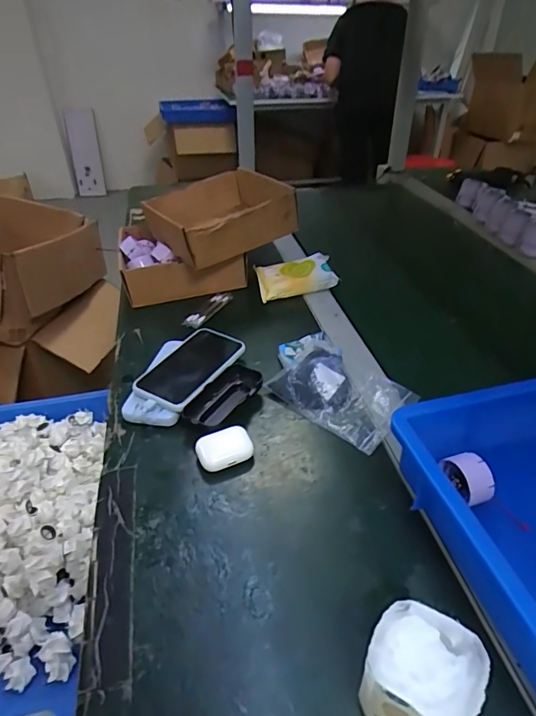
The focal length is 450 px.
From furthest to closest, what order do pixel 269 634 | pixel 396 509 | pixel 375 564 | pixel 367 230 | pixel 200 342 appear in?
1. pixel 367 230
2. pixel 200 342
3. pixel 396 509
4. pixel 375 564
5. pixel 269 634

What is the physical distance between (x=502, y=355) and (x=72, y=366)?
3.710 ft

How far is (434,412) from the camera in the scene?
439 mm

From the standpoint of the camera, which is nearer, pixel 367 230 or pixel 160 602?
pixel 160 602

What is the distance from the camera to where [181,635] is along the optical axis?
1.173 ft

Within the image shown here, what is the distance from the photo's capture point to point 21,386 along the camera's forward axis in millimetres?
1360

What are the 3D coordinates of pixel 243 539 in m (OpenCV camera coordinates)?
(-0.022, 0.168, 0.423)

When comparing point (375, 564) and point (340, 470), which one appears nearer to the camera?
point (375, 564)

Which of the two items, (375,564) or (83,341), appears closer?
(375,564)

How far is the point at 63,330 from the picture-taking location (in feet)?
4.341

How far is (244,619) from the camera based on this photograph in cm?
36.5

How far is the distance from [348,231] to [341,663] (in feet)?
4.371

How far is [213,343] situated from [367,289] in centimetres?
98.9

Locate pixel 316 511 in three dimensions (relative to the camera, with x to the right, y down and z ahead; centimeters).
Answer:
(4.7, 14.9, 44.1)

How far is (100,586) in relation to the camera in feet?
1.273

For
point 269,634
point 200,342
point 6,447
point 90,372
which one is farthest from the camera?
point 90,372

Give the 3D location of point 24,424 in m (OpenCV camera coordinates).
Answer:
(-0.447, 0.122, 0.835)

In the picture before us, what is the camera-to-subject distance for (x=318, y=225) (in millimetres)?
1449

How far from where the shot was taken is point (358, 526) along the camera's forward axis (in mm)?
427

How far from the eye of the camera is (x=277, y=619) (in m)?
0.365

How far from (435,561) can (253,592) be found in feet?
0.534

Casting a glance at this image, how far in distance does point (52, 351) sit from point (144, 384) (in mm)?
876

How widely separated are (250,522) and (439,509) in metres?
0.177
